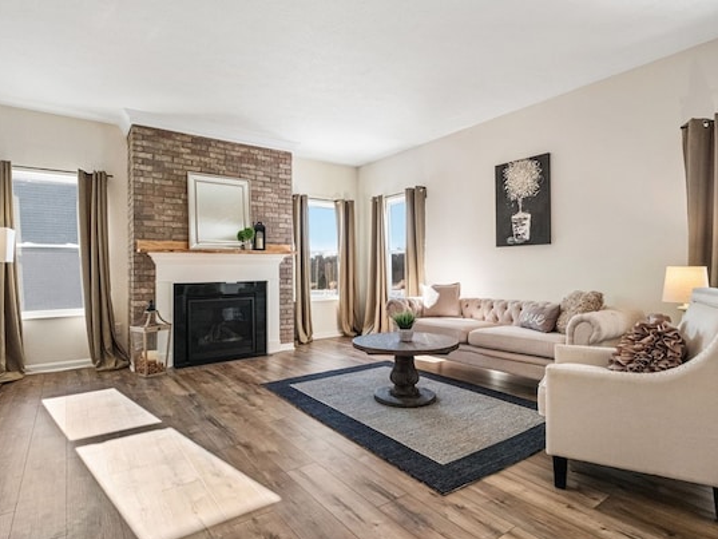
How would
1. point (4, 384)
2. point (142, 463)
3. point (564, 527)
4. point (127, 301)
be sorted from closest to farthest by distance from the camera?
1. point (564, 527)
2. point (142, 463)
3. point (4, 384)
4. point (127, 301)

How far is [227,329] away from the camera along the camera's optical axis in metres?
5.29

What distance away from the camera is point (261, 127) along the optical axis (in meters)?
5.25

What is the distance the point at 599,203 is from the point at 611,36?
1519 millimetres

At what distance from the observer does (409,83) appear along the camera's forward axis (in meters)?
4.01

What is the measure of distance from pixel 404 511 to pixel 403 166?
5283 mm

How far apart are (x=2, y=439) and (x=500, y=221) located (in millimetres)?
5023

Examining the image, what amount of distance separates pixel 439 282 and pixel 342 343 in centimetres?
174

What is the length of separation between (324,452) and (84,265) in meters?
3.85

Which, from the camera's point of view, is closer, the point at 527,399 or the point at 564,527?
the point at 564,527

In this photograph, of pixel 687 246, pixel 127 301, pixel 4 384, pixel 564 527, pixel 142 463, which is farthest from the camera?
pixel 127 301

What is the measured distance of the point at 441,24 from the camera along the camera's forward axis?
3023 mm

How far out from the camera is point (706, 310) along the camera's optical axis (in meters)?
2.08

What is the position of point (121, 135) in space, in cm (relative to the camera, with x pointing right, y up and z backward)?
(-297, 167, -505)

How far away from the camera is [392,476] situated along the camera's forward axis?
2.28 m

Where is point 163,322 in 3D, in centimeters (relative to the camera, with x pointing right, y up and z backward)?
(-224, -61, -470)

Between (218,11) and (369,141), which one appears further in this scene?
(369,141)

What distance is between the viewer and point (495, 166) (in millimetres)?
5075

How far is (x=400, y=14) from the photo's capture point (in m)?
2.89

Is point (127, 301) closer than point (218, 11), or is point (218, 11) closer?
point (218, 11)

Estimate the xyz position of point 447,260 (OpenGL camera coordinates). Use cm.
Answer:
(123, 13, -573)

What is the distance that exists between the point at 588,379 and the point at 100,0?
3726 mm

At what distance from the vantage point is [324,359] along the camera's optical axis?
206 inches
